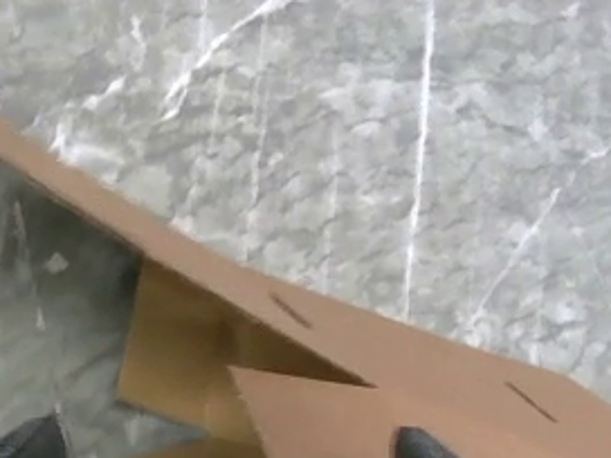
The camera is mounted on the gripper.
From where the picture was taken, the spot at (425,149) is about 37.2cm away.
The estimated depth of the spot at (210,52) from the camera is 32.0cm.
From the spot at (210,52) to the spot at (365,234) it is 8.8cm.
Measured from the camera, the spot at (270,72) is 33.5cm away.
